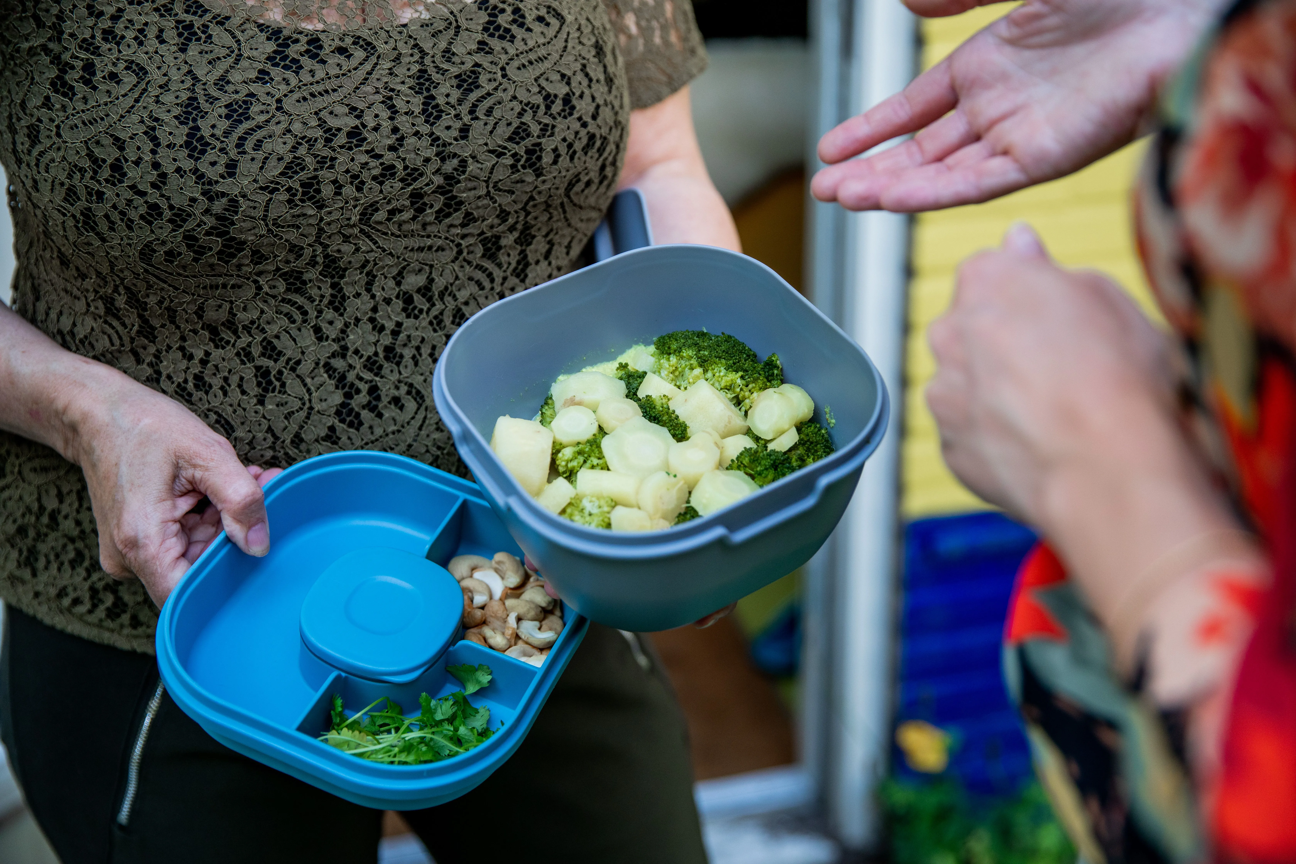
Give me a length estimate for the broccoli floret @ (x=715, y=364).
1: 1.4 cm
2: 6.4 cm
3: 3.0 cm
4: 13.6 cm
2
Give an estimate of the distance between the fresh cilantro sprig @ (x=415, y=732) and the blue round container lid @ (x=381, y=614).
1: 1.5 cm
2: 5.6 cm
3: 10.7 cm
4: 2.9 cm
2
Set the gripper width for the blue round container lid: how wide is it?
1: 7.3 cm
2: 10.4 cm
3: 14.8 cm
4: 21.0 cm
1
